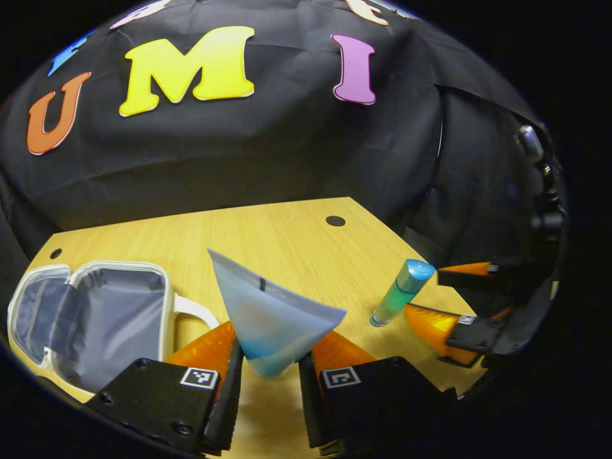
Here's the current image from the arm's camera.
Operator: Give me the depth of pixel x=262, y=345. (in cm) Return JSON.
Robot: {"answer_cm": 8.9}
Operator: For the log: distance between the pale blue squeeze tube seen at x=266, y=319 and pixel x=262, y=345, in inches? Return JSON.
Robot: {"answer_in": 1.0}
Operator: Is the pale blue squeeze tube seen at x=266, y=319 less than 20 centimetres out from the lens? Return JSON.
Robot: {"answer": true}
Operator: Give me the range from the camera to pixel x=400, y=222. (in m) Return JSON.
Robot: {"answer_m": 0.751}
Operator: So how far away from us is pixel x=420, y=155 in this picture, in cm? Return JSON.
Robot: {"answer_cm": 60.0}
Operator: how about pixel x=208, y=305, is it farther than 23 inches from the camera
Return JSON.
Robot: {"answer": false}
